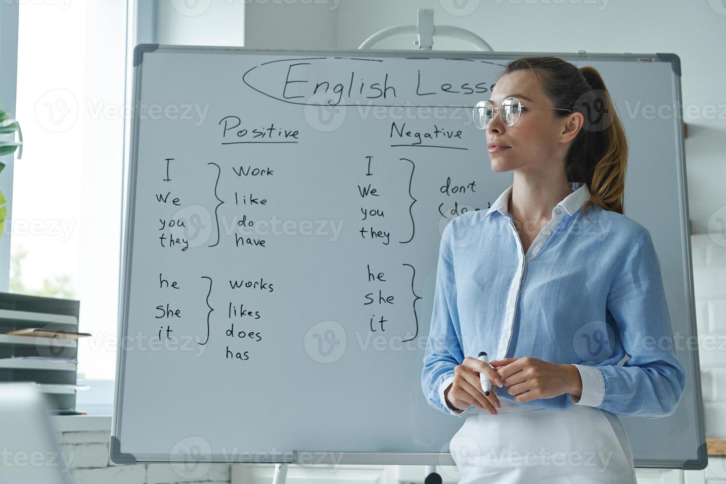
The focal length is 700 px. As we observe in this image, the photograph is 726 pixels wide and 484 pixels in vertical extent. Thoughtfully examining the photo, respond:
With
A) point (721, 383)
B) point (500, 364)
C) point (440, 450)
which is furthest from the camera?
point (721, 383)

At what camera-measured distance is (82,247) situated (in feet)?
7.66

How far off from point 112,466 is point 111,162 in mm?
1024

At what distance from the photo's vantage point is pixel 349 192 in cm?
163

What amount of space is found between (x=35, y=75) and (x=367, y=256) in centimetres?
132

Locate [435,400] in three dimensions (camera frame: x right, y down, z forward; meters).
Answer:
(0.15, 0.32, 1.42)

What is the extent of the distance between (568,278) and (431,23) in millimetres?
812

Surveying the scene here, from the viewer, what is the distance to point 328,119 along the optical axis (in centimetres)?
166

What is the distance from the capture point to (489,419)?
1295 mm

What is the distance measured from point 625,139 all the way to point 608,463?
68 centimetres

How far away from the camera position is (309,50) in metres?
1.68

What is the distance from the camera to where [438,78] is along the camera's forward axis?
1.68m

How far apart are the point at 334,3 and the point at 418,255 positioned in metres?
1.62

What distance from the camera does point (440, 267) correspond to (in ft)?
4.90

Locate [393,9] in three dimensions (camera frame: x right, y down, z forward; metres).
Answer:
(0.12, -0.94, 2.82)

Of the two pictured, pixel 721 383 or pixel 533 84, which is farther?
pixel 721 383

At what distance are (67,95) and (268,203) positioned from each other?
1.10 meters

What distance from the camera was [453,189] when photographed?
5.41ft

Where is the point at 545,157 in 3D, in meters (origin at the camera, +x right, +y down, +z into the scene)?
(0.37, -0.17, 1.43)

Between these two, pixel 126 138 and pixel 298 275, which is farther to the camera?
pixel 126 138

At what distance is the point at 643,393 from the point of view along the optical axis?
1.23 metres

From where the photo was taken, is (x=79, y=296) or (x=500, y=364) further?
(x=79, y=296)

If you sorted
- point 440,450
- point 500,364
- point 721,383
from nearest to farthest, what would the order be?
point 500,364 → point 440,450 → point 721,383
